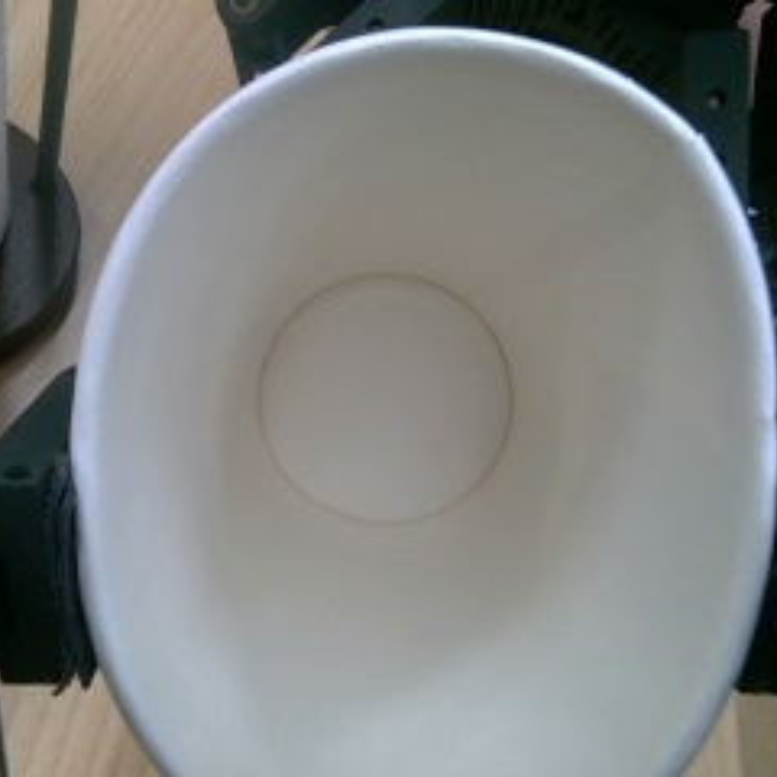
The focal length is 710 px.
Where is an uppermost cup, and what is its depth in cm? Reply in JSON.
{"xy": [428, 438], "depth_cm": 13.6}
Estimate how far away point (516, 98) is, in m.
0.074
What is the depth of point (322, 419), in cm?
14.0
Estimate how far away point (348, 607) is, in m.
0.102
